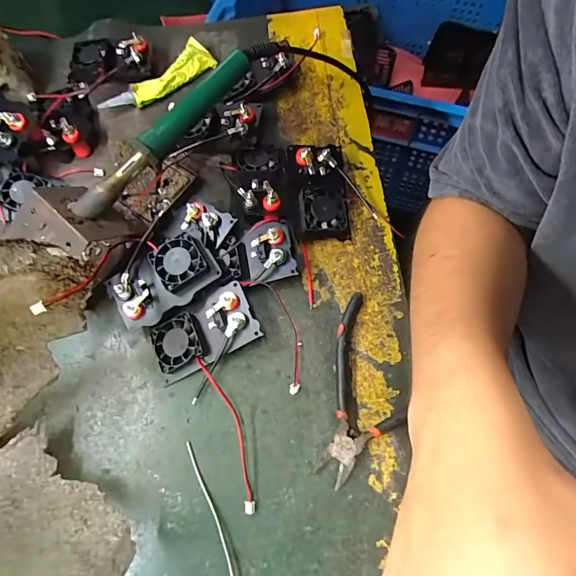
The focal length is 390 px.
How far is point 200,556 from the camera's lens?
290 millimetres

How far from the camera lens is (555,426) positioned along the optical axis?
13.66 inches

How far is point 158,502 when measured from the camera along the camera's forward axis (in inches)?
11.90

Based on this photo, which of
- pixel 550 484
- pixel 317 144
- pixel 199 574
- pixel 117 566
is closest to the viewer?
pixel 550 484

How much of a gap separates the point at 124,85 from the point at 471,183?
36.8 centimetres

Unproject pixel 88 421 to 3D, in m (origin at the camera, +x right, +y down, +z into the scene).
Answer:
(-0.164, 0.110, 0.324)

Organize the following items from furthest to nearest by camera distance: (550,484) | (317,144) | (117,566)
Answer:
1. (317,144)
2. (117,566)
3. (550,484)

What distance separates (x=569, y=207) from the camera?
0.832 ft

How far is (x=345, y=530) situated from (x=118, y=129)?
1.421 ft

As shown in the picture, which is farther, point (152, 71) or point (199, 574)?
point (152, 71)

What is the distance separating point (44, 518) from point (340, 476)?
20.8 cm

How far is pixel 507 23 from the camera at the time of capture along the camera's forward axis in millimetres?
237

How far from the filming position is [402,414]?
311mm

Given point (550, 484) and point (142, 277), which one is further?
point (142, 277)

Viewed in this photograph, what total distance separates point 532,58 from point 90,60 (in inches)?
16.48

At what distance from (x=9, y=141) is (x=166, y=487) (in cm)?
33.7

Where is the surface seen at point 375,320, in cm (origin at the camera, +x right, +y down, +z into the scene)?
(7.6, 2.8, 34.3)

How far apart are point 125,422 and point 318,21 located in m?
0.471

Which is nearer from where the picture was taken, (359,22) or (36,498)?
(36,498)

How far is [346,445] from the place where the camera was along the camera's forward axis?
30.2 centimetres

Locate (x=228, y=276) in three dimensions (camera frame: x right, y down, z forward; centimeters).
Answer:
(-5.1, -1.0, 34.1)

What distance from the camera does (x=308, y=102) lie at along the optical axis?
0.425 meters

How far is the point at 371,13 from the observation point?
80.4 cm
